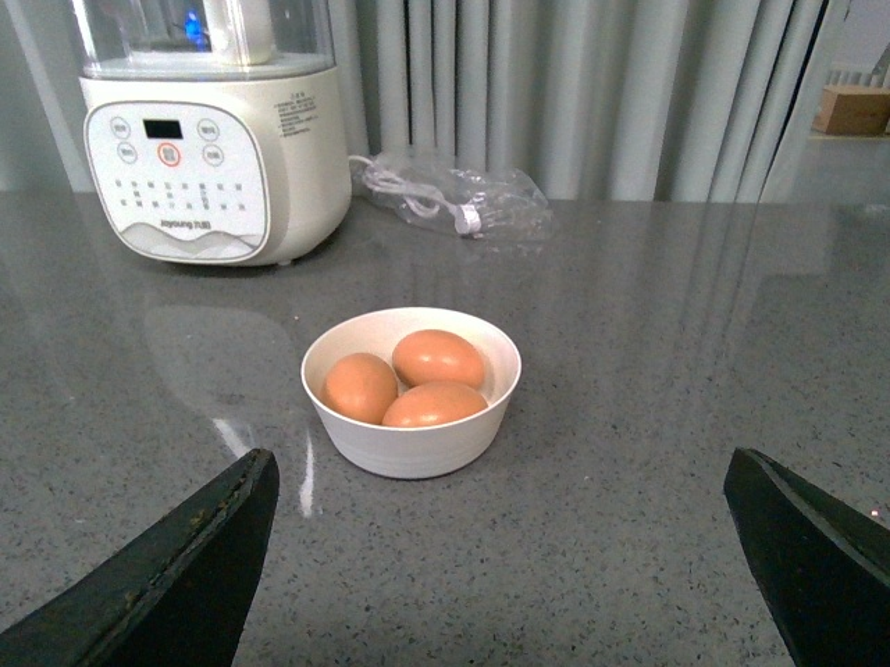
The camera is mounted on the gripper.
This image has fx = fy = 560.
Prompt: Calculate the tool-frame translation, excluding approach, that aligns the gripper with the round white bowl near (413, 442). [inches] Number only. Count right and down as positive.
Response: -0.9, 4.0

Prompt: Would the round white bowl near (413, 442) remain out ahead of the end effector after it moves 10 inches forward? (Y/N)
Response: N

